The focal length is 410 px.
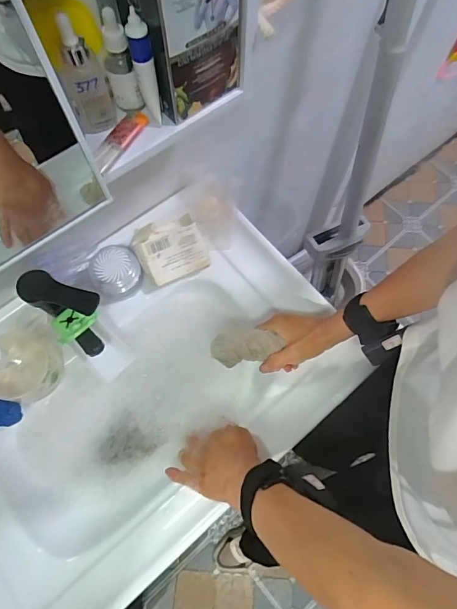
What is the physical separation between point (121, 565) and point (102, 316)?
0.325 metres

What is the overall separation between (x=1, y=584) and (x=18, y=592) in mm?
22

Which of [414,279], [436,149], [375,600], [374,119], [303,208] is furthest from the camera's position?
[436,149]

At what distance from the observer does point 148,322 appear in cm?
64.5

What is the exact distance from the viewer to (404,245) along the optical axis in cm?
148.8

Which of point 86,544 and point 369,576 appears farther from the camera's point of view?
point 86,544

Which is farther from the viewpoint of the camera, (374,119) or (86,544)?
(374,119)

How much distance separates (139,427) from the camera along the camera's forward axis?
24.78 inches

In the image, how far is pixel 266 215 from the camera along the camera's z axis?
1.317 m

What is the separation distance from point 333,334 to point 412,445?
0.162 metres

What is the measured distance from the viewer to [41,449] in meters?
0.598

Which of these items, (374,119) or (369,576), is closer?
(369,576)

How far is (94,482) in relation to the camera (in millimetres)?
596

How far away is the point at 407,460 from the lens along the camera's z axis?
1.411 feet

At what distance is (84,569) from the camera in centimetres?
52.5

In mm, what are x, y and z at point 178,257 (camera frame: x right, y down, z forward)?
(-74, -71, 615)

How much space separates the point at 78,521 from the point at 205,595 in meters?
0.773

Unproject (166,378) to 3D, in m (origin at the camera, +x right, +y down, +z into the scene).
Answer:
(-0.095, 0.113, 0.639)

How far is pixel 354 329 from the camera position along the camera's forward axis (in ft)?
1.696

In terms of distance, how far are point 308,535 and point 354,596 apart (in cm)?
5.6

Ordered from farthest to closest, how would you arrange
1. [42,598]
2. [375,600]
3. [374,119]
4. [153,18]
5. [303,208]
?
[303,208], [374,119], [42,598], [153,18], [375,600]

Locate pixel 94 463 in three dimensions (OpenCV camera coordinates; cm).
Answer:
(-19.2, 22.6, 60.8)

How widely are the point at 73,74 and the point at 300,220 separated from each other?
1017 millimetres
